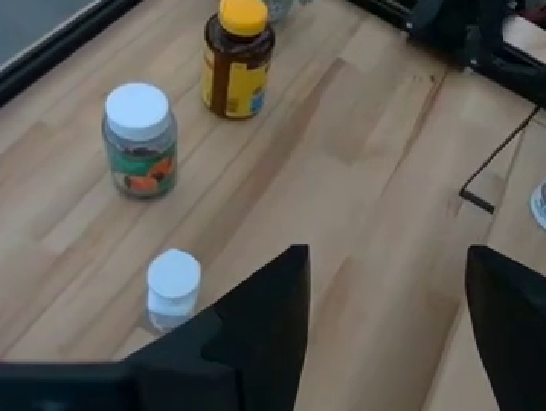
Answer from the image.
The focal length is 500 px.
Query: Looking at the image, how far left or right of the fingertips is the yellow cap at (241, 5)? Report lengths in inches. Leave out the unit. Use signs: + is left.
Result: +4.6
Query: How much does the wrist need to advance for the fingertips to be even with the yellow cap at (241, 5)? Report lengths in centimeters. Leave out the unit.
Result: 41.8
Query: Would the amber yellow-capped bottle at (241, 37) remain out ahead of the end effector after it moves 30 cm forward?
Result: yes
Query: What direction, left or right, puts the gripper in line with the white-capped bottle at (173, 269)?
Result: left
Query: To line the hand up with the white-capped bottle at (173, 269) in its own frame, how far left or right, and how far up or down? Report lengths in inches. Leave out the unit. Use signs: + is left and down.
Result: [+5.8, +5.4]
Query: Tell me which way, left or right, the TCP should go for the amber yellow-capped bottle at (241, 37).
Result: left
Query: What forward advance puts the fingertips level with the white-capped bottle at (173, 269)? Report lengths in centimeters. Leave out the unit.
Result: 24.3
